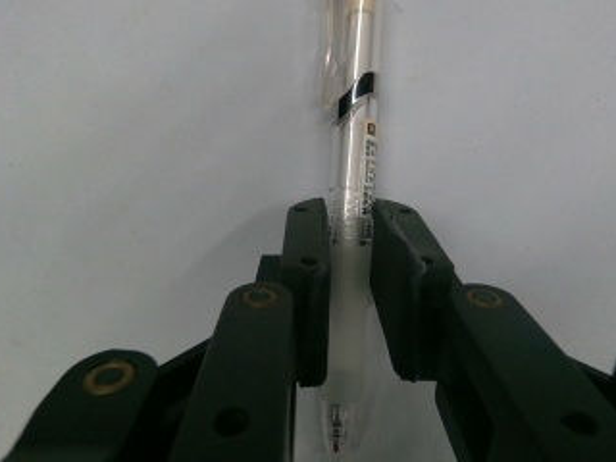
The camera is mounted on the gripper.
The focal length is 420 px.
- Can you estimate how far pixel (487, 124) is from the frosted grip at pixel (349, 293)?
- 2.4 inches
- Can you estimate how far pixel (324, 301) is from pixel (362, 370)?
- 1.1 inches
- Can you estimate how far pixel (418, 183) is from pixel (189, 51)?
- 2.9 inches
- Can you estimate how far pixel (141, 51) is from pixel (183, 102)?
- 0.8 inches
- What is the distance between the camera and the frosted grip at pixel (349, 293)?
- 3.8 inches
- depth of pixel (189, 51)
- 4.6 inches
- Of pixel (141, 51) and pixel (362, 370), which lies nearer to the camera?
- pixel (362, 370)
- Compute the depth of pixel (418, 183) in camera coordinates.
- 4.4 inches
